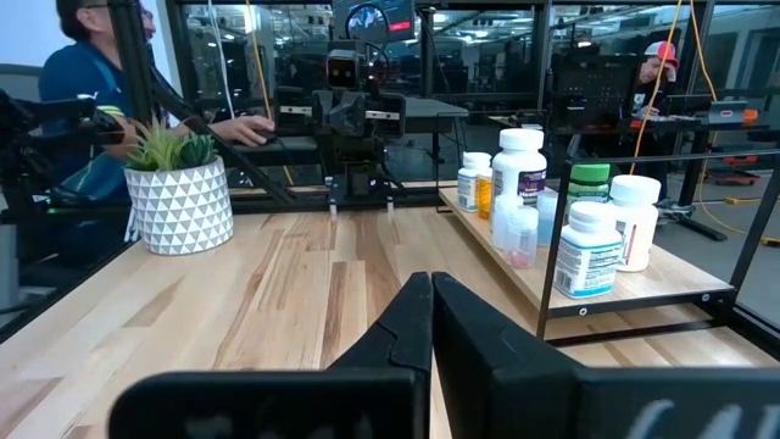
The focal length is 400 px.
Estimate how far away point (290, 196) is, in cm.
74.3
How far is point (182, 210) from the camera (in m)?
0.545
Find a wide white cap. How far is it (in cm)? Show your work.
Pixel: (518, 139)
Endpoints: (499, 138), (542, 140)
Span in pixels = sqrt((542 - 499)^2 + (140 - 138)^2) = 43 px
Real span ≈ 4.9 cm
Distance = focal length * real span / span in pixels = 400 * 4.9 / 43 = 45.6 cm
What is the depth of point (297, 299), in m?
0.452
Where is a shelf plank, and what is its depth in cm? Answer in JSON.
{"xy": [673, 278], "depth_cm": 39.5}
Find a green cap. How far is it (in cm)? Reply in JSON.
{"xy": [586, 172], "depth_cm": 44.9}
